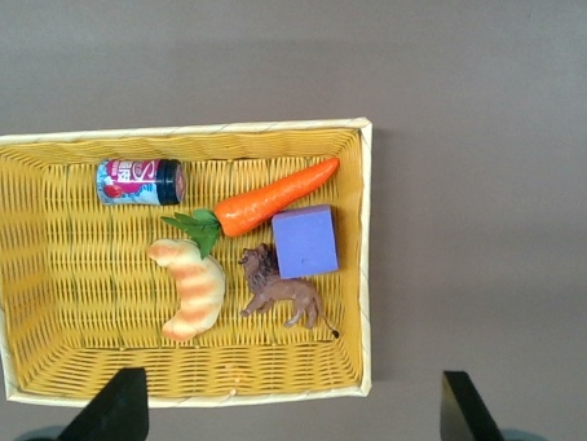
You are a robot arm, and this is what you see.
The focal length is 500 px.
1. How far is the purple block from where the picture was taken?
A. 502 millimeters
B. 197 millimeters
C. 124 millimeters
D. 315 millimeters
A
